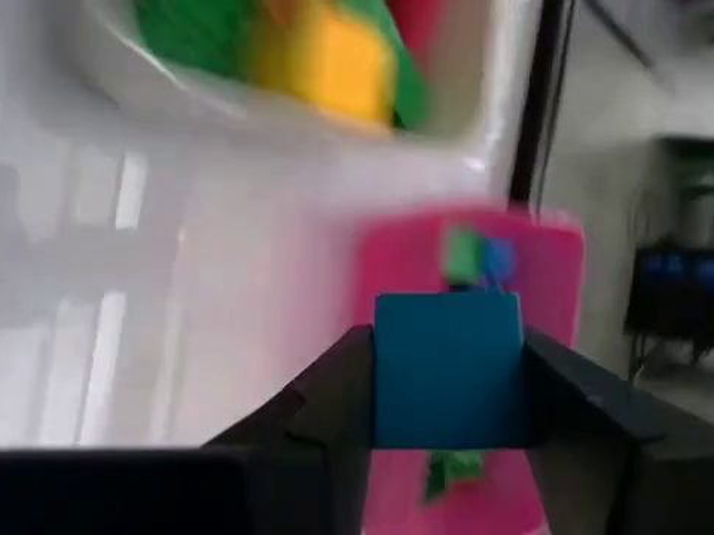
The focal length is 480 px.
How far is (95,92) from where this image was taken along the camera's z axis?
0.181 meters

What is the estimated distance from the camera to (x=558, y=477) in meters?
0.076

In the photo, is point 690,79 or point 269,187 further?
point 690,79

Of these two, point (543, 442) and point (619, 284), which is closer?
point (543, 442)

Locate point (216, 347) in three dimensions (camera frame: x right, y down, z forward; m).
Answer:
(-0.063, 0.036, 0.220)

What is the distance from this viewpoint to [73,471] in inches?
1.42

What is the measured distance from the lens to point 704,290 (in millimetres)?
2210

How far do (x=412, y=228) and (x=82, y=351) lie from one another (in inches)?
5.70

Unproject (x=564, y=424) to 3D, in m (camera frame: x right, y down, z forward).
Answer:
(0.033, 0.025, 0.073)

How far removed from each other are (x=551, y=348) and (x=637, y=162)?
2737 millimetres

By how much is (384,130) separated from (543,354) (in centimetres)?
10.4

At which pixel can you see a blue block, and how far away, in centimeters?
[451,364], 8.9 centimeters

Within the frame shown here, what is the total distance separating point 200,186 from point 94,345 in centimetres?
7.5

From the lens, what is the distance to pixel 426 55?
213mm

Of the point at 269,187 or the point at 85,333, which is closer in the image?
the point at 85,333

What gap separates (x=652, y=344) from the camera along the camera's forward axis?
2566 mm

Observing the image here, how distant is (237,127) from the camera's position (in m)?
0.206

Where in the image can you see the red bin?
(516, 284)

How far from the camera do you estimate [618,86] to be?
2161 mm
